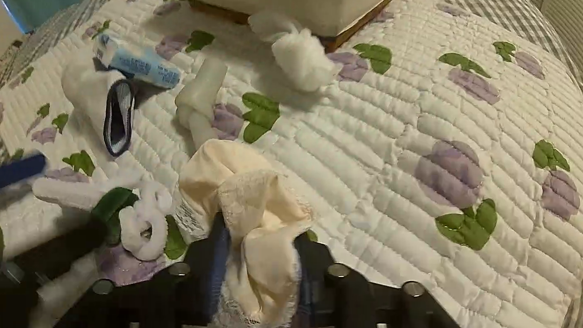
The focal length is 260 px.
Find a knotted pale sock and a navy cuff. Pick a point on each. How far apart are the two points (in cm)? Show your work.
Knotted pale sock: at (201, 96), depth ≈ 18.1 cm
Navy cuff: at (101, 96), depth ≈ 17.0 cm
Difference across the image ≈ 8.1 cm
Depth difference = 18.1 − 17.0 = 1.1 cm
Total distance = √(difference across the image² + depth difference²) = √(8.1² + 1.1²) = 8.2 cm
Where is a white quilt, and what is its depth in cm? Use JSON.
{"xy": [404, 108], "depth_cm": 15.0}
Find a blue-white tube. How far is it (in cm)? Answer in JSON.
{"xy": [138, 63], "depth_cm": 18.0}
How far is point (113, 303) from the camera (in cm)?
5.9
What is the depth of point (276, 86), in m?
0.19
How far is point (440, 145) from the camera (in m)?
0.13
